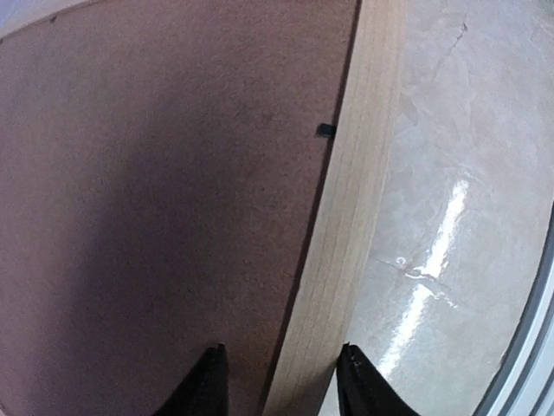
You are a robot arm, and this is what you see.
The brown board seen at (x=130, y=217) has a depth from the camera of 116mm.
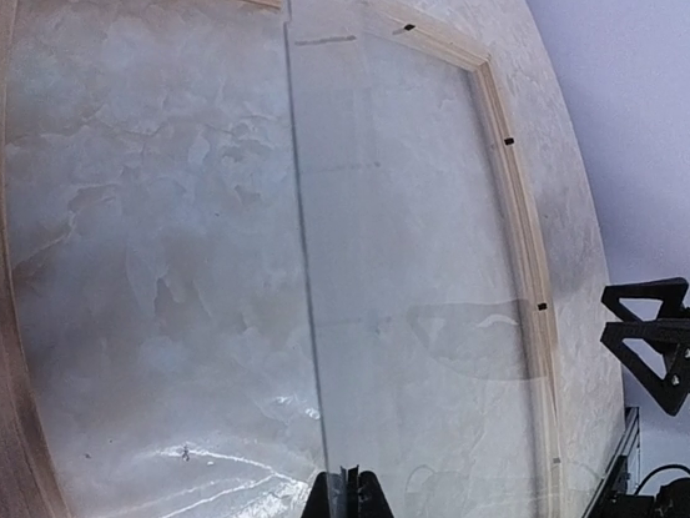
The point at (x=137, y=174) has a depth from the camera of 148mm.
